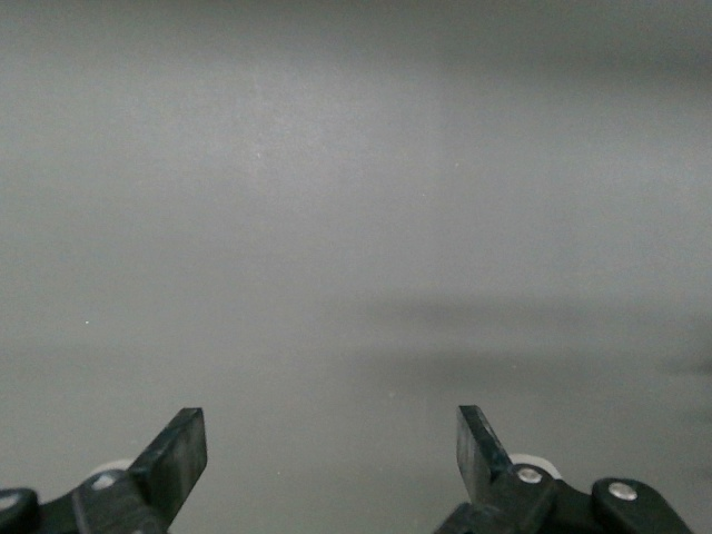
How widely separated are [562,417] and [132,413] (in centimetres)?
54.4

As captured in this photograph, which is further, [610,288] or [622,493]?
[610,288]

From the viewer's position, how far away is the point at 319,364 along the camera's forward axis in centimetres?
53.2

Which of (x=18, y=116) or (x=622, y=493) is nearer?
(x=622, y=493)

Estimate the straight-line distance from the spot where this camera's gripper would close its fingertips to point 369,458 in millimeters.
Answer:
425

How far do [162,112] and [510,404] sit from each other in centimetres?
54.1

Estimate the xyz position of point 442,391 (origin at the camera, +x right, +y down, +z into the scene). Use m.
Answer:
(0.103, 0.148, 0.534)

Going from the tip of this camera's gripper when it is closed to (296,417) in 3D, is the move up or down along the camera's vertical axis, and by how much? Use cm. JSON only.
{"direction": "down", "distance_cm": 12.2}

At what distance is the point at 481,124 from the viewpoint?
485mm

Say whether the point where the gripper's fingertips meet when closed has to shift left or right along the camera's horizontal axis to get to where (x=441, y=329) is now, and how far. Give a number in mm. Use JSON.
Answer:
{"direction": "right", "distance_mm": 109}

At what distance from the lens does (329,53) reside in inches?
18.77

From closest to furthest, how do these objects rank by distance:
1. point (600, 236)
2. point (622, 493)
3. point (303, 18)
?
point (622, 493), point (303, 18), point (600, 236)

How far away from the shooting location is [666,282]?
509 millimetres

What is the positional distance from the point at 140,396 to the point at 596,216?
59.9 cm

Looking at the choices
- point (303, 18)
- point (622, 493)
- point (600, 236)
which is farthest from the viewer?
point (600, 236)

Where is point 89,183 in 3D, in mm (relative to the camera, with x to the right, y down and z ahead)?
(-318, -105, 504)

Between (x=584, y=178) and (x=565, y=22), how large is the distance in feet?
0.558

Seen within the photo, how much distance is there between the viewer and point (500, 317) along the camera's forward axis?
51.9 centimetres

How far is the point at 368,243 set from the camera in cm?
50.8

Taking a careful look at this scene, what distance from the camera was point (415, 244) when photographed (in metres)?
0.507

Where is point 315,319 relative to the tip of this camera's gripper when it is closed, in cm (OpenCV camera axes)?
(-4.3, -0.4, 35.9)

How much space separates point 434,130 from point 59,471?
642mm

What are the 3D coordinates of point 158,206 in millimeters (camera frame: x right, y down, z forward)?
(-237, -77, 507)

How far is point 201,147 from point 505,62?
1.166 feet

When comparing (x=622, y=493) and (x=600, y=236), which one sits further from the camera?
(x=600, y=236)

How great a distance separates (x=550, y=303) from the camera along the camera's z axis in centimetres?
51.5

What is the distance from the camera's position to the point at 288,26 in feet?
1.553
